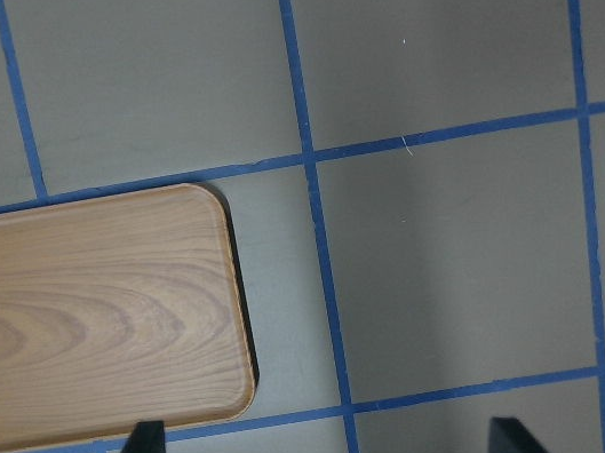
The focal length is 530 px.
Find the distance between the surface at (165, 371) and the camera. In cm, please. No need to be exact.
49

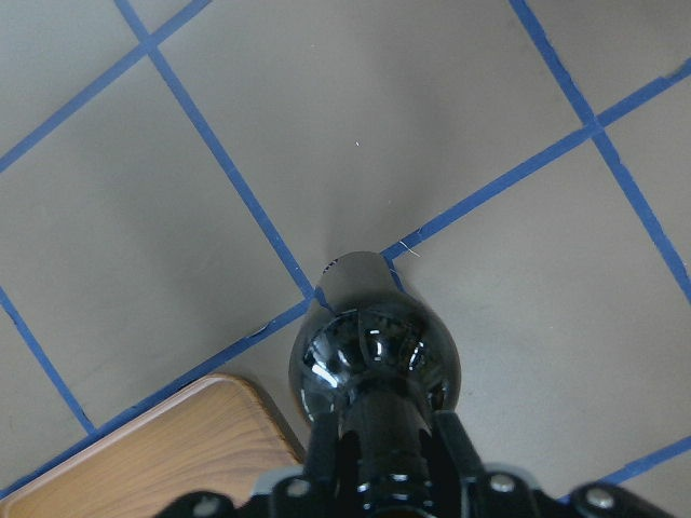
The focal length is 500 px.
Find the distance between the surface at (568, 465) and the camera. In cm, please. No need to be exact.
39

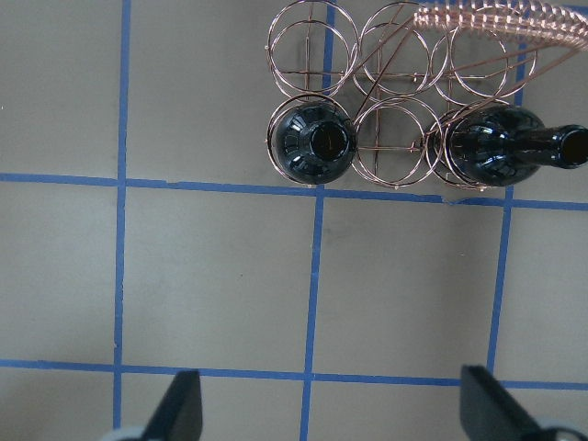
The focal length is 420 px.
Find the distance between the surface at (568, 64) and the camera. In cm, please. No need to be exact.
51

